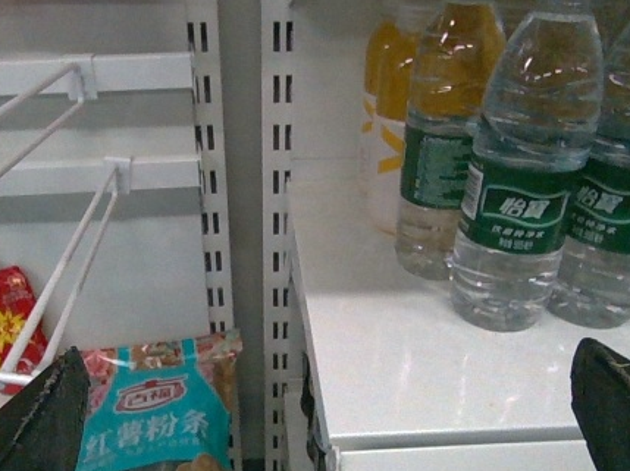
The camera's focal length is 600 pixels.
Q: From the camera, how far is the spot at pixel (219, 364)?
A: 25.8 in
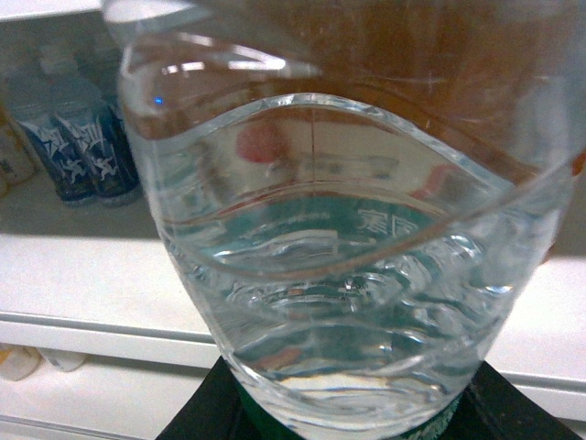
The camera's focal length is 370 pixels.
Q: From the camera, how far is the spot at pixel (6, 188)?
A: 25.8 in
